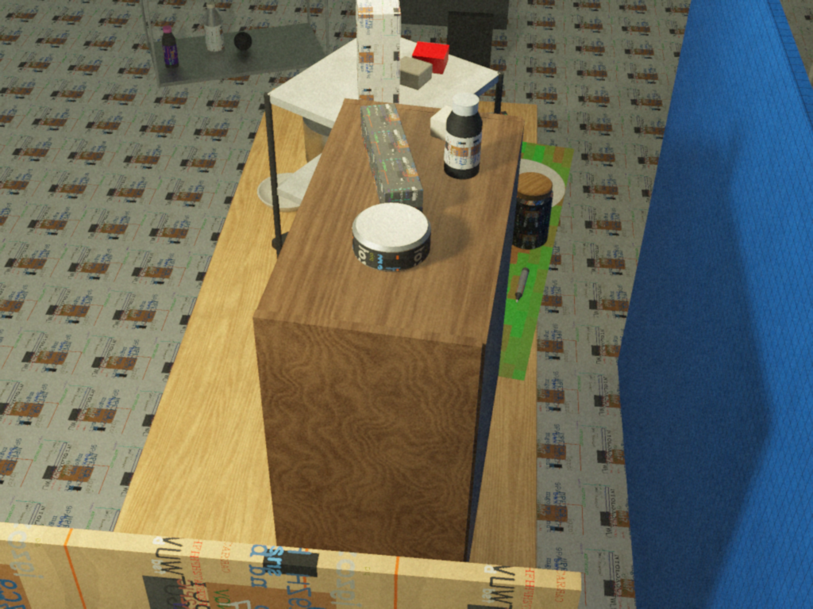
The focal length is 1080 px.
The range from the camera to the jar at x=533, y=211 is 1.87m.
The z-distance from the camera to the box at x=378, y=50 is 1.50m.
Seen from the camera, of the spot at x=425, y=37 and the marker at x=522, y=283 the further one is the spot at x=425, y=37.
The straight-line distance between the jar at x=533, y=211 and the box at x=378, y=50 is 0.49m.
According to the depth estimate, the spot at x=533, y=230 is 1.90m from the camera.
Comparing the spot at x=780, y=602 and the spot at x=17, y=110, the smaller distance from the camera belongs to the spot at x=780, y=602.
